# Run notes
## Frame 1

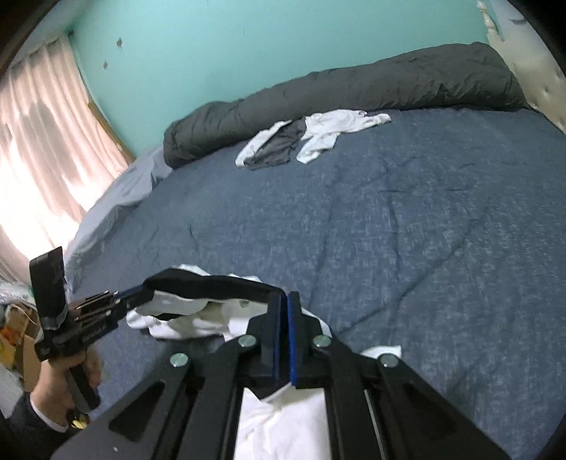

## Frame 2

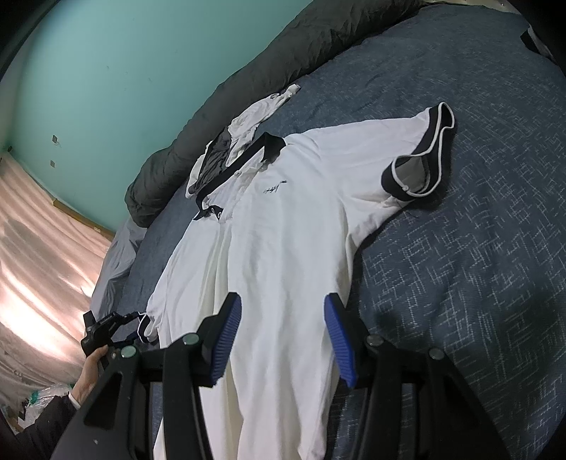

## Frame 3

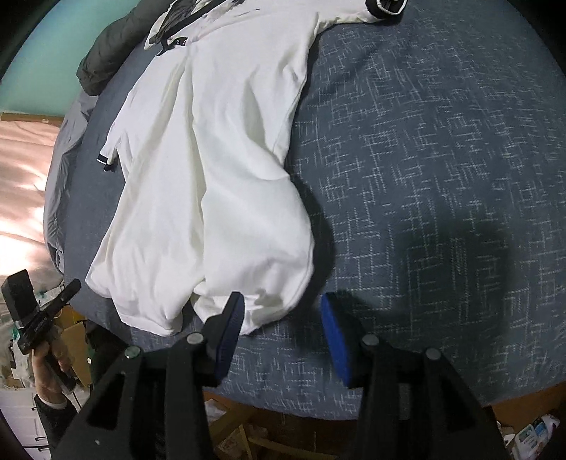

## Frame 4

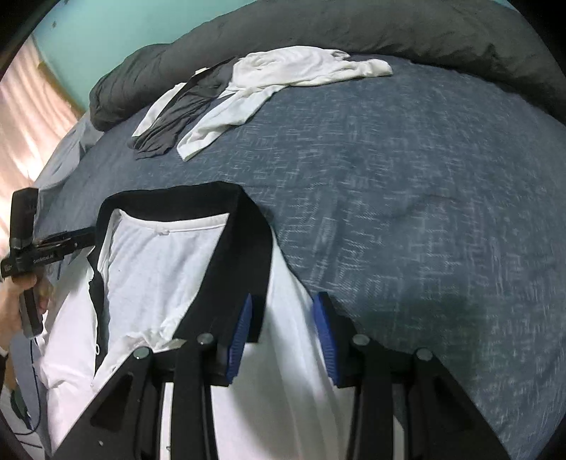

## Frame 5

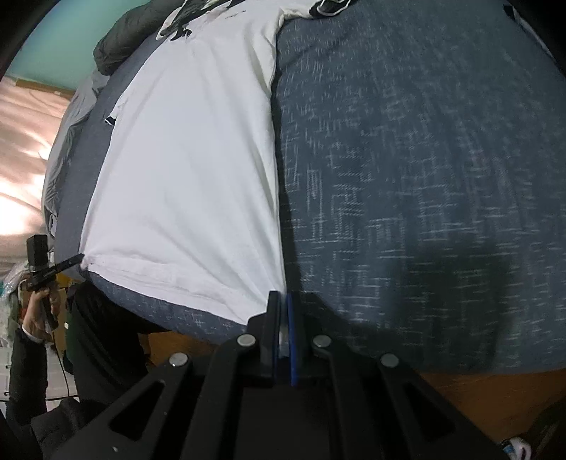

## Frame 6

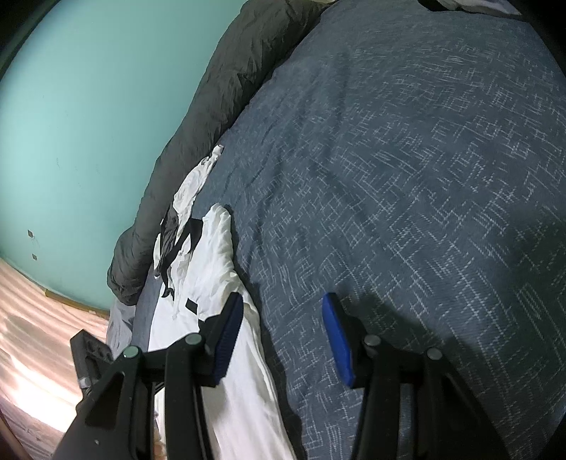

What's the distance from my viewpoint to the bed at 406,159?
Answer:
about 13.5 centimetres
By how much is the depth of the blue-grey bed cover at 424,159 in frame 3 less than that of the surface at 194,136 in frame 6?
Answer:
61.1 centimetres
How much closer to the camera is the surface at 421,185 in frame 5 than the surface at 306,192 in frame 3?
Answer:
4.5 centimetres
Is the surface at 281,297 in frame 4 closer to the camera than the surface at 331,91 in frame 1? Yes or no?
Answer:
yes
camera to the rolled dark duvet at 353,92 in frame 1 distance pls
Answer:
about 63.9 centimetres
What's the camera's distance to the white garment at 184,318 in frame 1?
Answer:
about 27.3 centimetres
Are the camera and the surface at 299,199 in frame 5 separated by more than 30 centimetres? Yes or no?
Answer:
no
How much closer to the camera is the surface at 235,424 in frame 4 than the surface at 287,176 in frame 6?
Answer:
17.0 centimetres
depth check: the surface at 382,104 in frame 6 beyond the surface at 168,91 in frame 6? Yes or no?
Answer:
no
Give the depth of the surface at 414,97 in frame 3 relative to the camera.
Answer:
about 11.4 centimetres
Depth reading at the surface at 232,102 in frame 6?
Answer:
about 65.7 centimetres
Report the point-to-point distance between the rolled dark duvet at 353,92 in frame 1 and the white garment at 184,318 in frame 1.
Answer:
about 86.5 centimetres
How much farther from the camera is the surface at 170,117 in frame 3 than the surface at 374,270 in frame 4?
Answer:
10.9 centimetres
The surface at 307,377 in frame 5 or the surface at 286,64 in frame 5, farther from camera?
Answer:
the surface at 286,64 in frame 5
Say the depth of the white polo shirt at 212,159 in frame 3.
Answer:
about 18.3 centimetres
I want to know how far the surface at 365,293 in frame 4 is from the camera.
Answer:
about 12.1 centimetres
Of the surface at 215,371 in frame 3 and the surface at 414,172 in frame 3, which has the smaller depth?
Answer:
the surface at 215,371 in frame 3
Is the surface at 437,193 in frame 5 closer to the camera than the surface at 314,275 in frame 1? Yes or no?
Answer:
yes
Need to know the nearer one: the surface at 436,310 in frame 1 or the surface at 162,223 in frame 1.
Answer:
the surface at 436,310 in frame 1
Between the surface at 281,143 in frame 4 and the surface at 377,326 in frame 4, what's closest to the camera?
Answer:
the surface at 377,326 in frame 4
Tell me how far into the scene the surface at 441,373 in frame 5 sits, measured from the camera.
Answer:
about 8.3 centimetres
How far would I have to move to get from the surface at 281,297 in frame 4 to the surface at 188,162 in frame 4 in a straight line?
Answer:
about 21.7 centimetres
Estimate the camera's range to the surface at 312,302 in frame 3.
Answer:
about 14.2 centimetres
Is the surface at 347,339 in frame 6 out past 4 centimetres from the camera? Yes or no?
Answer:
yes
